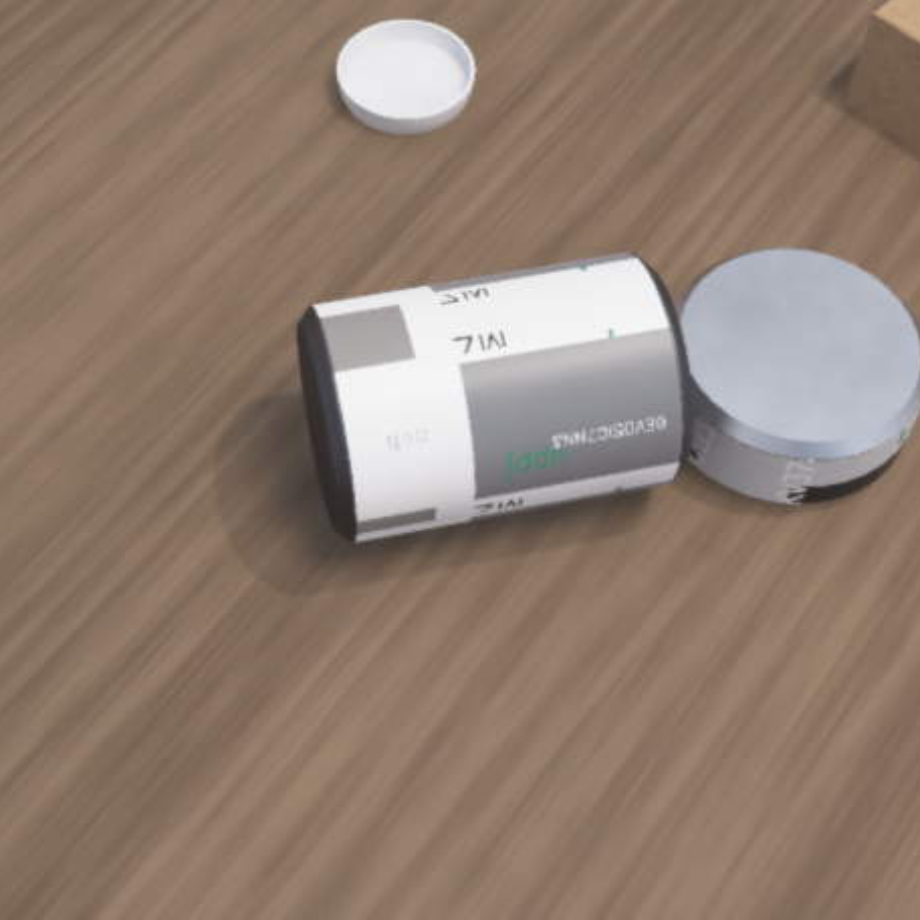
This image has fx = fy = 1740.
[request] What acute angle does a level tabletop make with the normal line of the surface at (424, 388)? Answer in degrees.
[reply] 65
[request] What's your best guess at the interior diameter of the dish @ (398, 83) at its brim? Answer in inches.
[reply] 2
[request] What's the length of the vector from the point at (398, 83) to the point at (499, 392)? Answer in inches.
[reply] 8
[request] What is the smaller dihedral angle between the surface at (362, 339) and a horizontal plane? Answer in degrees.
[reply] 5
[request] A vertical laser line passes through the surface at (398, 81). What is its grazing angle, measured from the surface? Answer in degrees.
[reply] 90
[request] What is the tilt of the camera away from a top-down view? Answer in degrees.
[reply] 33
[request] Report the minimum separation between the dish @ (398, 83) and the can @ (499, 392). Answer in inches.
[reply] 4
